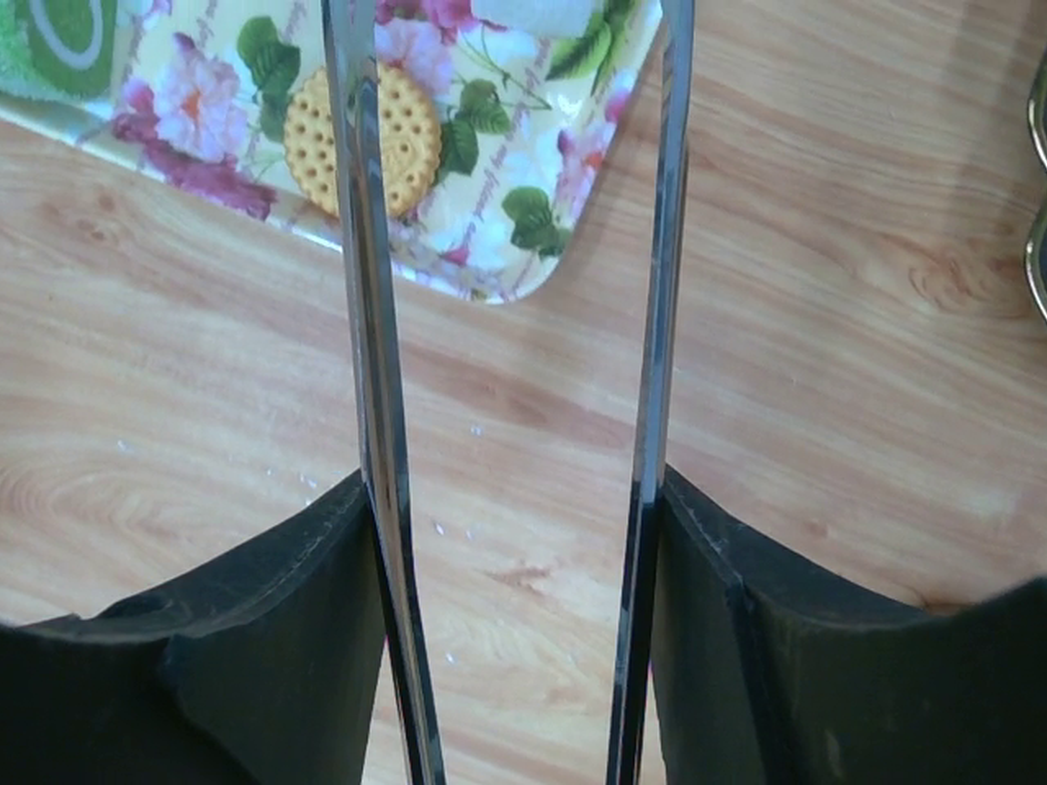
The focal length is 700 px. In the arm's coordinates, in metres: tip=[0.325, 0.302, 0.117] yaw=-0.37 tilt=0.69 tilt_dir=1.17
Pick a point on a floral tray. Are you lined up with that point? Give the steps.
Floral tray: pixel (530, 94)
Where the gripper would land if lowered straight down: (495, 385)
Error right in the picture ≈ 0.013 m
Error up in the picture ≈ 0.096 m
Picture right, in the arm's axes = (cos(yaw), sin(yaw)) = (cos(-0.37), sin(-0.37)) = (0.932, -0.362)
Picture up, in the arm's axes = (-sin(yaw), cos(yaw)) = (0.362, 0.932)
Move = error right * picture right + error up * picture up = 0.013 * (0.932, -0.362) + 0.096 * (0.362, 0.932) = (0.047, 0.085) m
Target = tip + move = (0.325, 0.302) + (0.047, 0.085) = (0.372, 0.387) m
Distance to move = sqrt(0.047^2 + 0.085^2) = 0.097 m
Lined up (within 0.02 m)? 0.097 >= 0.02, so no
